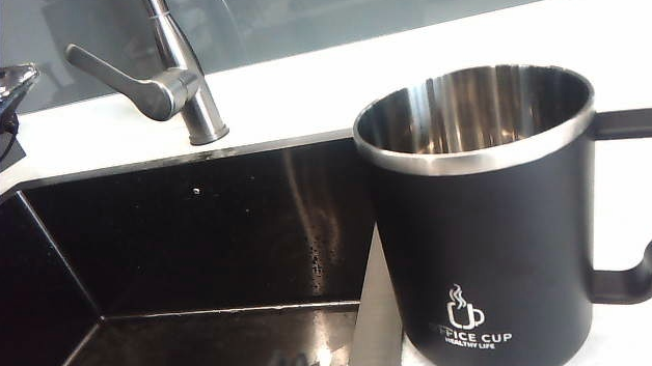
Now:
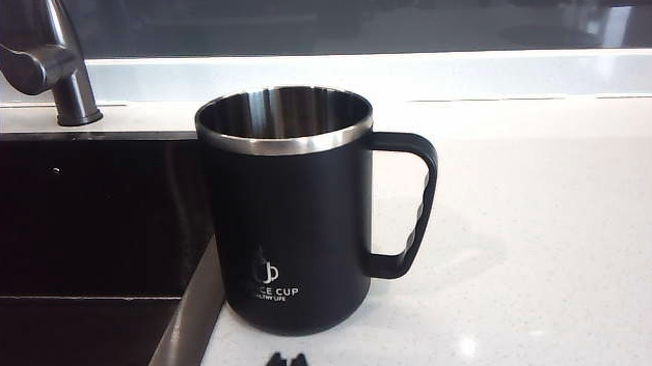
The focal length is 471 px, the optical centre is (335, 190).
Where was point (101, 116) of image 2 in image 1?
[228, 130]
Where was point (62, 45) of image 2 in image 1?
[183, 66]
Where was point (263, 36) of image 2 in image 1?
[375, 15]
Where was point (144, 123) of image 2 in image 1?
[269, 131]
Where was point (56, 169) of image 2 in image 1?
[196, 190]
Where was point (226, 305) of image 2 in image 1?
[407, 342]
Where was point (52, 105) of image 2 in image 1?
[182, 126]
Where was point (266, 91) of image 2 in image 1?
[429, 82]
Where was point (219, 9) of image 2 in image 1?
out of view
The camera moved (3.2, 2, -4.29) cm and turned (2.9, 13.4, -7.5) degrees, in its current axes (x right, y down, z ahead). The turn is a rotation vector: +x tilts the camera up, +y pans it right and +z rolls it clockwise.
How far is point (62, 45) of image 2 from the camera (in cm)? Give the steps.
Match in image 1: (183, 66)
Lens distortion: small
With the camera's turn undone = (183, 66) rotated by (-2.9, -13.4, 7.5) degrees = (71, 51)
Disparity in x = 71 − 62 = 9 px, too small to triangulate
Depth ≈ 51.3 cm
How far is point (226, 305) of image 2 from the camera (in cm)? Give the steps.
Match in image 1: (407, 342)
Lens distortion: small
With the camera's turn undone = (407, 342) rotated by (-2.9, -13.4, 7.5) degrees = (274, 369)
Disparity in y = 369 − 305 = 64 px
Pixels from centre = 369 − 190 = 179 px
Depth = (focal length × move down − pixels from centre × move ahead) ÷ disparity = (471 × 2 − 179 × (-4.29)) ÷ 64 = (942 − (-767.91)) ÷ 64 = 1709.91 ÷ 64 = 26.7 cm
